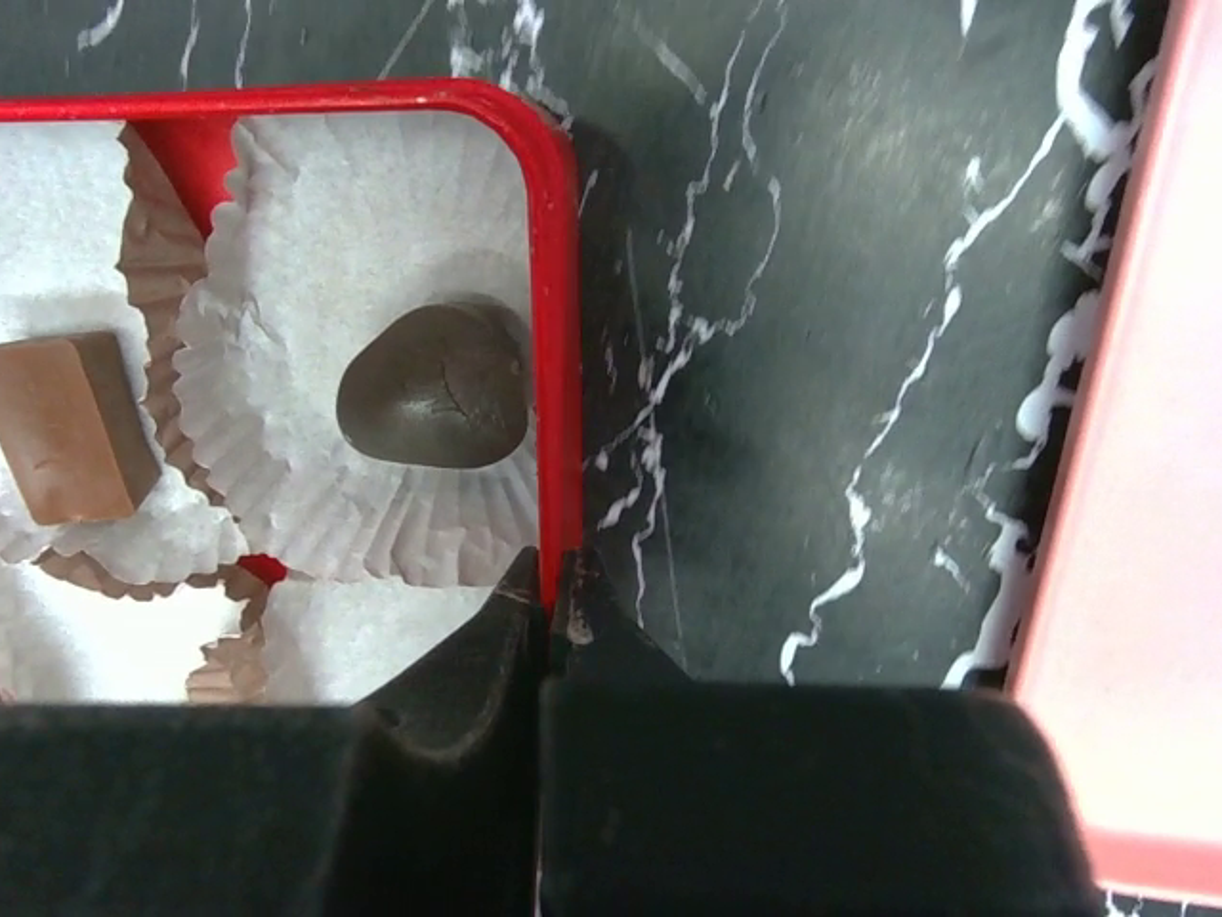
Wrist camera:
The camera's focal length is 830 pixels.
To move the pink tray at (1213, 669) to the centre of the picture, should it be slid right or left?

Left

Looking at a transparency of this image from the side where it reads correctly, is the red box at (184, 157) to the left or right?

Left

